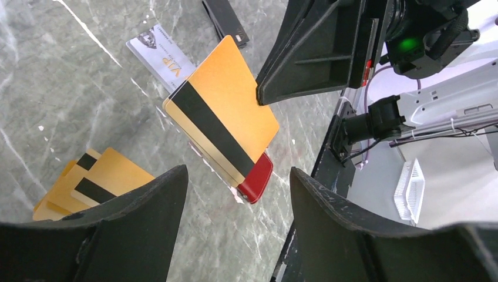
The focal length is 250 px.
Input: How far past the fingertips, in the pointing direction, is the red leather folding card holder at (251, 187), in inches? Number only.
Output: 3.6
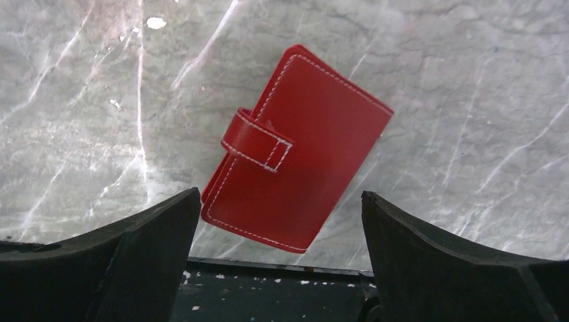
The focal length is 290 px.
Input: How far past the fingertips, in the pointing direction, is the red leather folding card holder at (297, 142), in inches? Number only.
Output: 1.0
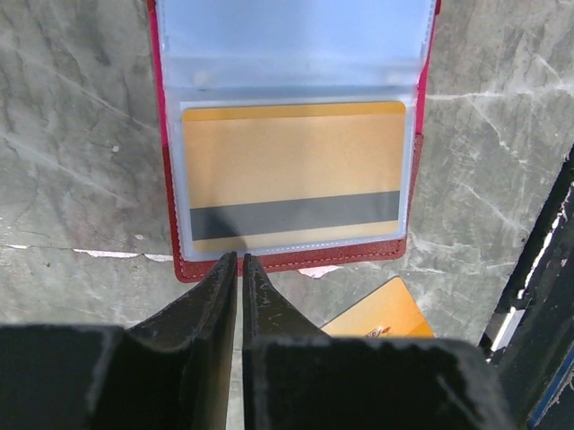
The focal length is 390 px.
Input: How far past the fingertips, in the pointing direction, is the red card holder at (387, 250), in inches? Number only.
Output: 0.7
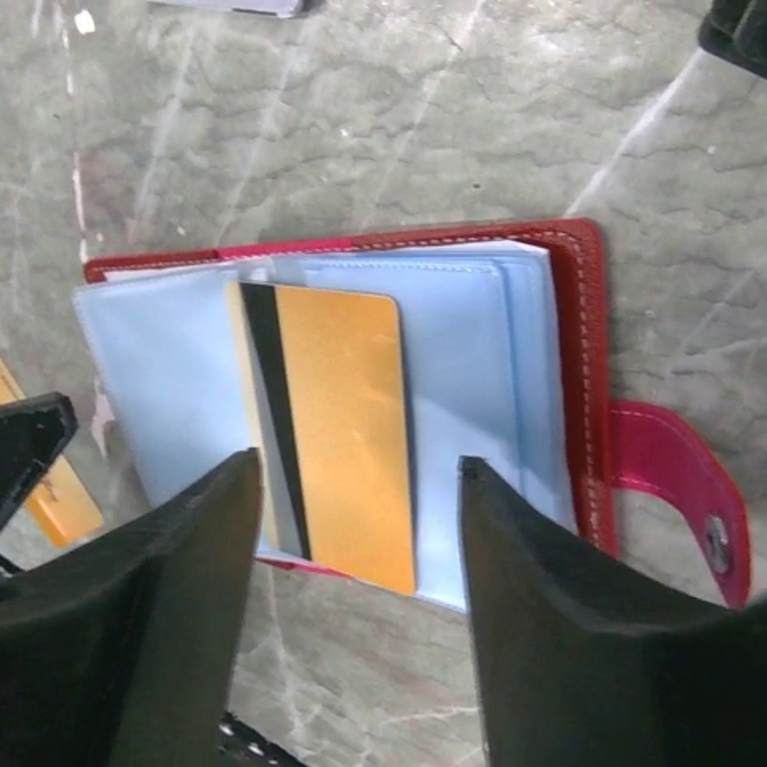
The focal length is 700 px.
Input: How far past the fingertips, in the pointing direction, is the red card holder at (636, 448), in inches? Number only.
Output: 0.2
